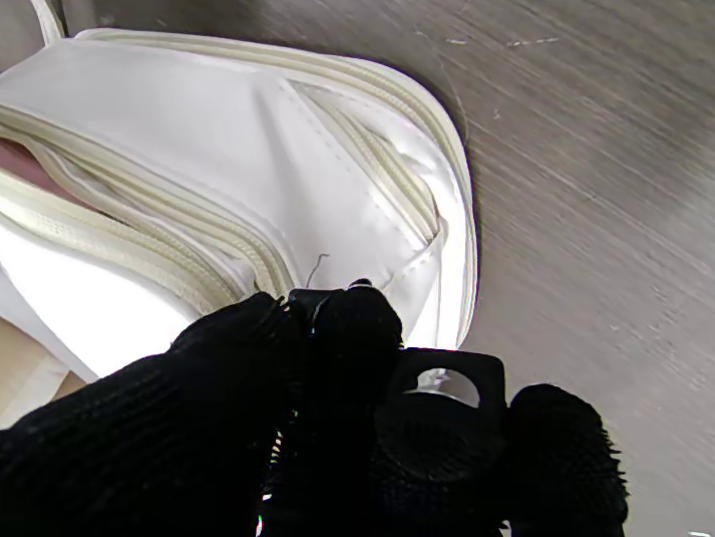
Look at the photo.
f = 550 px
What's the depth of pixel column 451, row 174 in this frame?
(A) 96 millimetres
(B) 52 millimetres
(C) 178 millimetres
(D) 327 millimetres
C
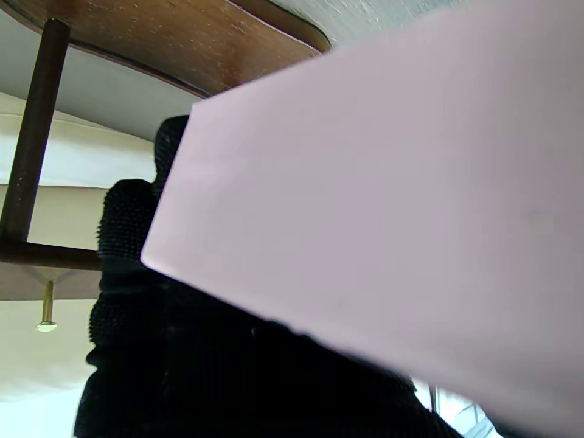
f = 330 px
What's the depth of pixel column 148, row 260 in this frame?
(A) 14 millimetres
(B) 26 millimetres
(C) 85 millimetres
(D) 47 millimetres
C
